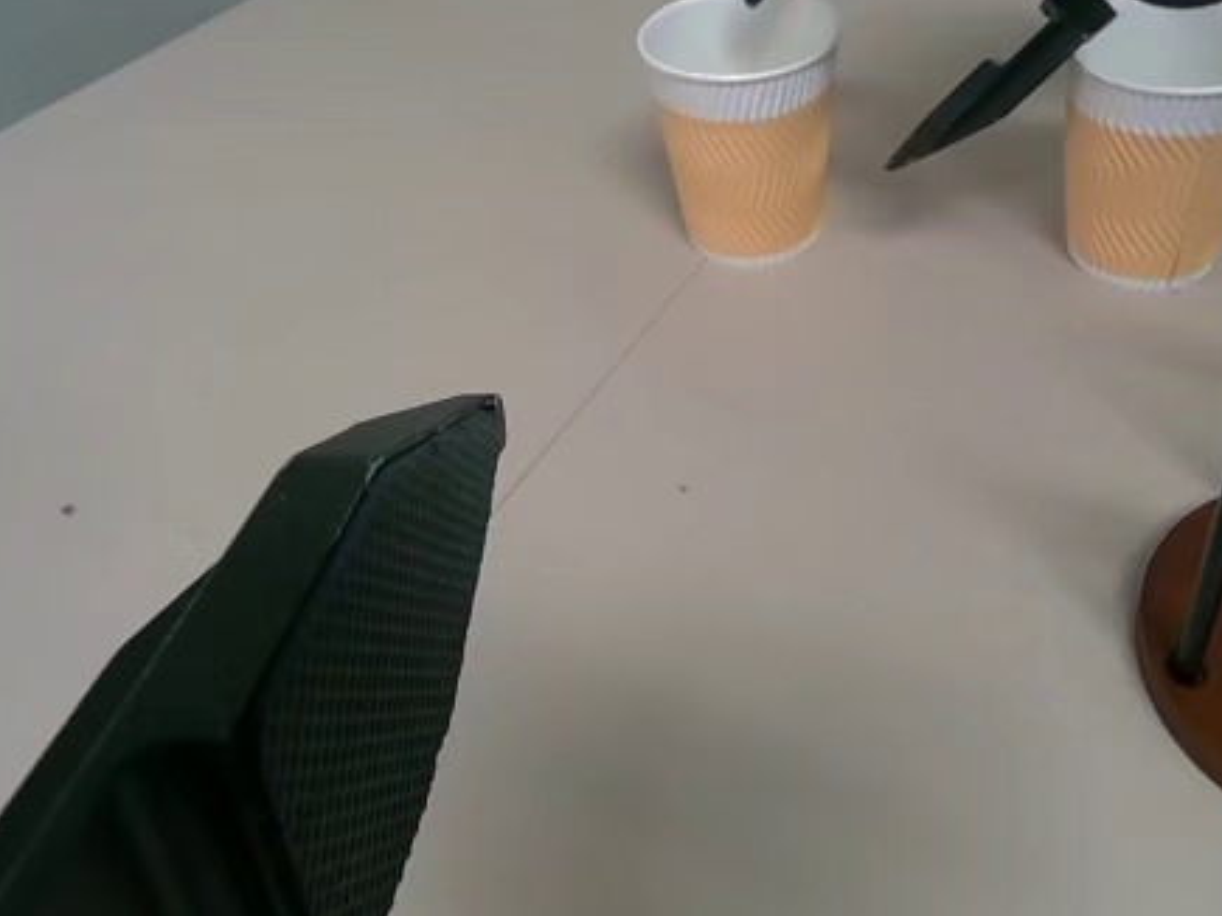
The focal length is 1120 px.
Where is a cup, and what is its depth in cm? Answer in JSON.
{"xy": [743, 77], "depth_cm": 36.1}
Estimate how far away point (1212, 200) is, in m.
0.357
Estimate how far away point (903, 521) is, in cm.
32.2
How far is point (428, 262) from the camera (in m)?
0.437
